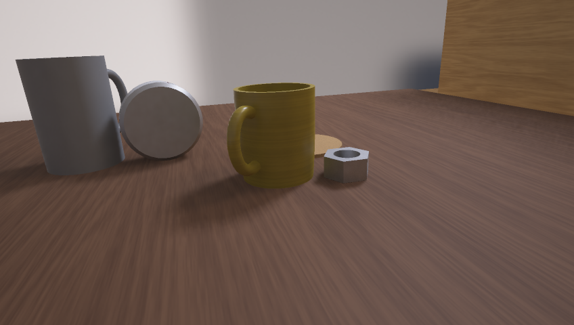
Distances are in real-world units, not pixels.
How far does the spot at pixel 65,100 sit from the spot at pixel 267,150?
20.5 cm
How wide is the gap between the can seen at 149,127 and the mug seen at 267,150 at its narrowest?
7.7 cm
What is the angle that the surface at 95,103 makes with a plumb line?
0°
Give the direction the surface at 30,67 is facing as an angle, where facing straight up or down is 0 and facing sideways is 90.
90°
